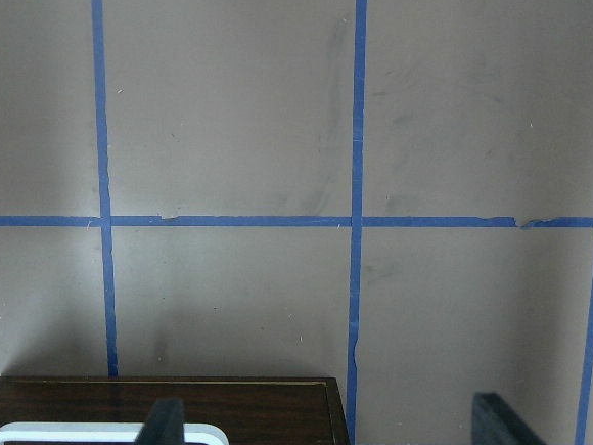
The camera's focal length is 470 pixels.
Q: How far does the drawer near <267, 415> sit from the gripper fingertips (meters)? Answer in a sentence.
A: Measured from the fingertips, the drawer near <267, 415> is 0.273 m away.
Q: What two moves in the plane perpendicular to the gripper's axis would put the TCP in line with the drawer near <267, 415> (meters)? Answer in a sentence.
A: The sideways and vertical offset from the gripper's axis to the drawer near <267, 415> is 0.032 m left and 0.124 m down.
